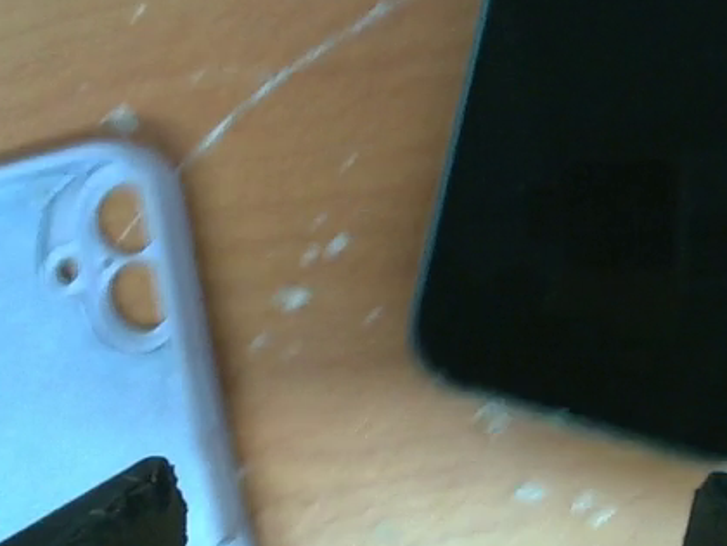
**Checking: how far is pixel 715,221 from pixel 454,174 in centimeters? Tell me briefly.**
About 4.8 cm.

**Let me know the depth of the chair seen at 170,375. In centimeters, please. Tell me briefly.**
The camera can't see the chair from here.

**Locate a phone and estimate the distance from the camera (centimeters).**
691,146, 11.4 cm

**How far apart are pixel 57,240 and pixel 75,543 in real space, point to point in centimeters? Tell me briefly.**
The distance is about 10.0 cm.

